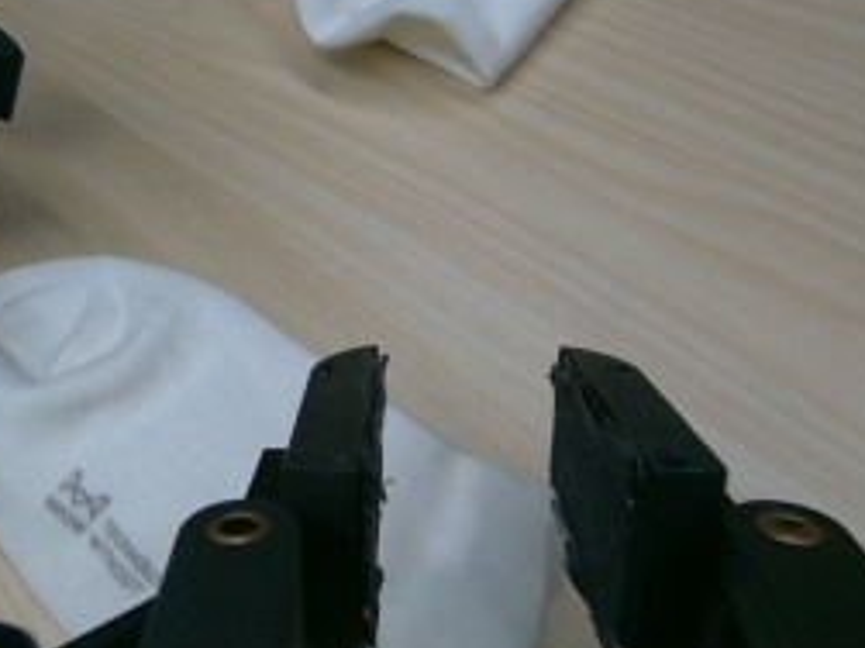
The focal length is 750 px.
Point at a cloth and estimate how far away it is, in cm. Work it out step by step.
Position in the image: (460, 5)
Edge pixels: (301, 18), (549, 18)
Size in the image = 549 − 301 = 248 px
Physical size ≈ 7.3 cm
Distance from the camera = focal length × physical size / size in the image = 750 × 7.3 / 248 = 22.1 cm
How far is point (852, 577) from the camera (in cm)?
6.0
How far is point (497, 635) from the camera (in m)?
0.142
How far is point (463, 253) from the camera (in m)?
0.190
